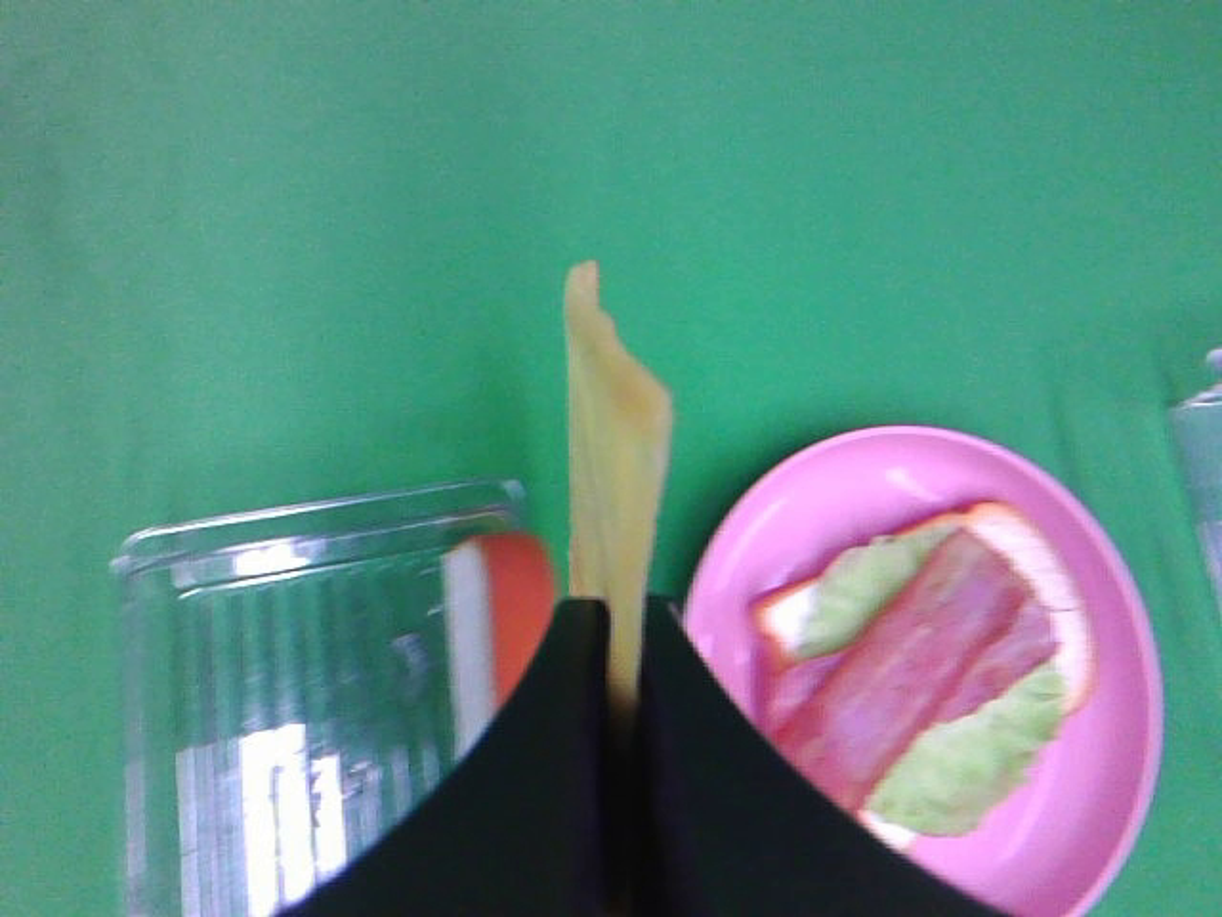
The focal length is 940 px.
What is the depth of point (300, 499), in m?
0.375
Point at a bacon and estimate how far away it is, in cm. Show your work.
Position in the image: (902, 669)
Edges: (864, 632), (945, 702)
Size in pixels = sqrt((945 - 864)^2 + (702 - 632)^2) = 107 px
Real size: about 4.3 cm
Depth = focal length * real size / size in pixels = 940 * 4.3 / 107 = 37.8 cm
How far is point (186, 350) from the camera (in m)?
0.379
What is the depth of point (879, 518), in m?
0.416
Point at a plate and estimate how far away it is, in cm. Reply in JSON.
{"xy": [1051, 849], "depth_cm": 39.2}
